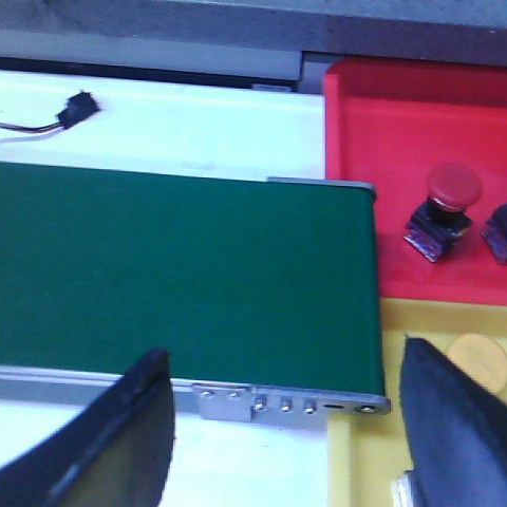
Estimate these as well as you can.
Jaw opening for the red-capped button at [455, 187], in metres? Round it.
Around 0.04 m across.
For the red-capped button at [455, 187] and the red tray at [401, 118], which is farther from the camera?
Probably the red tray.
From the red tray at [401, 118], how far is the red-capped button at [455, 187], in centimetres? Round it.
Around 16 cm, point to point.
